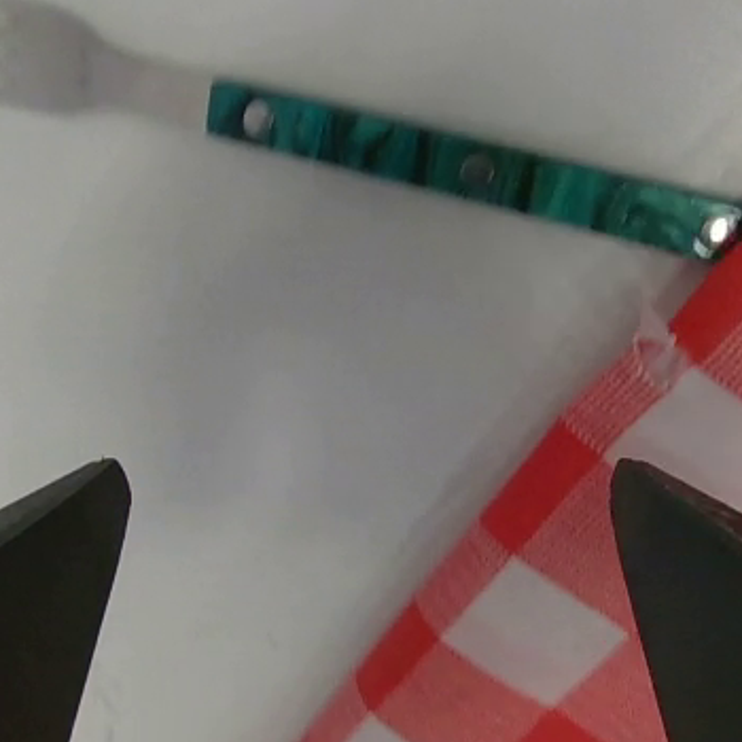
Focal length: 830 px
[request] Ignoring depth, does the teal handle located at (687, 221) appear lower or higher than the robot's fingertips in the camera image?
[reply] higher
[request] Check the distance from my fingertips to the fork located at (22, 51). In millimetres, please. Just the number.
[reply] 125
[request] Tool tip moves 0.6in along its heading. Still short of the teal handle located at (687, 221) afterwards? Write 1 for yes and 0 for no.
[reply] 1
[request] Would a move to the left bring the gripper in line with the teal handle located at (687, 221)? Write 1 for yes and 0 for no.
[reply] 0
